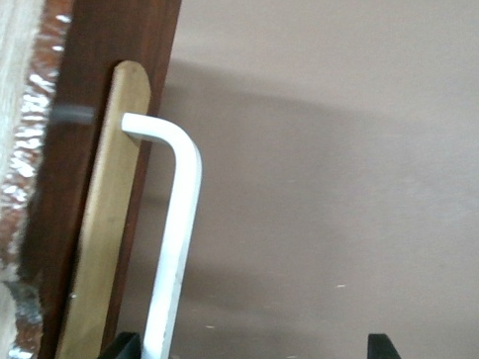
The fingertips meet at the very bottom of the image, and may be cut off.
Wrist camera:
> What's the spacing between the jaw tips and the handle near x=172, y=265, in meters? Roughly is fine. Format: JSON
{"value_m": 0.06}
